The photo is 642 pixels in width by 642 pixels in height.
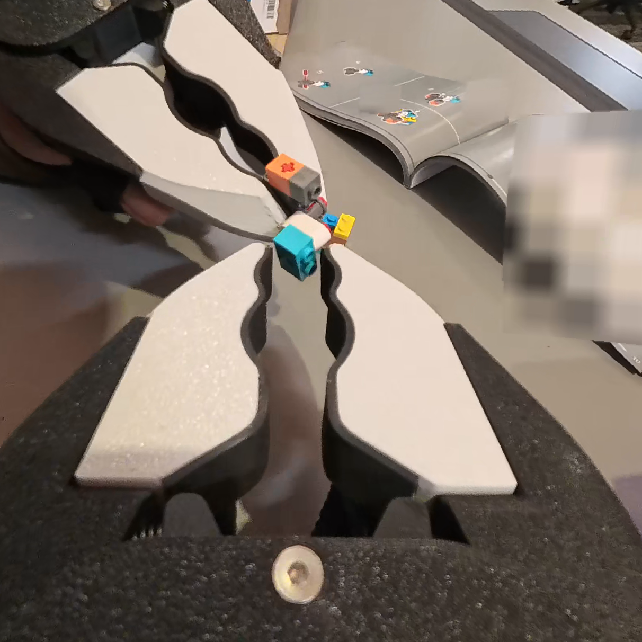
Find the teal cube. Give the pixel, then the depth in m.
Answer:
(296, 251), 0.127 m

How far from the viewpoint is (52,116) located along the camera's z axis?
0.127 meters

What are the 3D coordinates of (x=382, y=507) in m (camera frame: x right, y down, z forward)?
(0.010, 0.030, 0.076)

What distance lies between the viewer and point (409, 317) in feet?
0.326

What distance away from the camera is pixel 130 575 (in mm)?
52

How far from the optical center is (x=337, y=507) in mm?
168

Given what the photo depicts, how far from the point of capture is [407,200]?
0.906ft

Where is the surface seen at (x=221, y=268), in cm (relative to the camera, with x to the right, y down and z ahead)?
(-2.7, -1.4, 11.0)

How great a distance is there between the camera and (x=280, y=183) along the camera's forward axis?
0.132 m

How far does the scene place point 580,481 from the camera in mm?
70

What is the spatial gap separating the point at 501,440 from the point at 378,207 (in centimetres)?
21.4

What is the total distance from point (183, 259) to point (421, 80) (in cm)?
27.0

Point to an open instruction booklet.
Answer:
(395, 108)

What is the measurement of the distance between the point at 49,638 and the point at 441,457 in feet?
0.179

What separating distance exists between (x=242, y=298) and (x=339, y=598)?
6.5cm

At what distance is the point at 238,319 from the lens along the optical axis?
9.4cm
